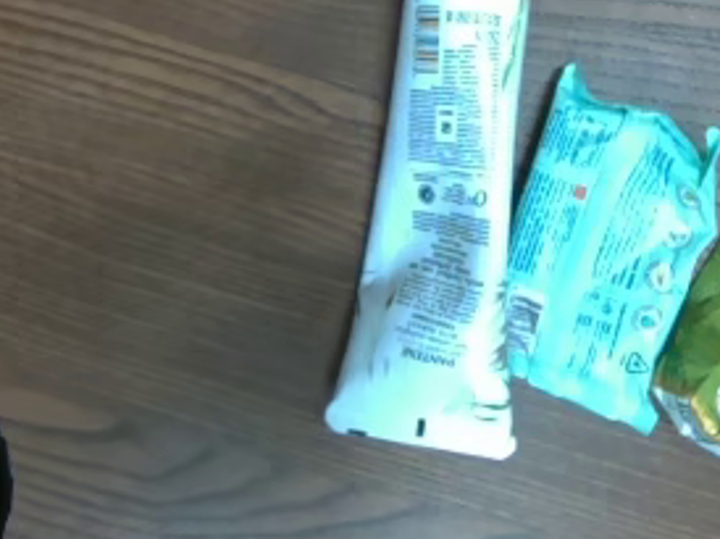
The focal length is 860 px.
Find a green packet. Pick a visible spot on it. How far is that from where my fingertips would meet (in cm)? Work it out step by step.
Where the fingertips would meet: at (433, 457), depth ≈ 9.5 cm
Green packet: at (616, 216), depth ≈ 34.3 cm
Ahead = object depth - fingertip depth = 34.3 - 9.5 = 24.8 cm
Right of the fingertips ≈ 7.1 cm
Down from the fingertips ≈ -0.9 cm
Total distance = √(ahead² + right² + down²) = √(24.8² + 7.1² + (-0.9)²) = 25.8 cm
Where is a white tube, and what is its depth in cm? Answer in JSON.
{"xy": [424, 374], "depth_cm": 33.1}
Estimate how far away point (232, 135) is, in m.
0.365
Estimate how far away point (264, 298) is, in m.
0.366
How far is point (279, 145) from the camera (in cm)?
36.5
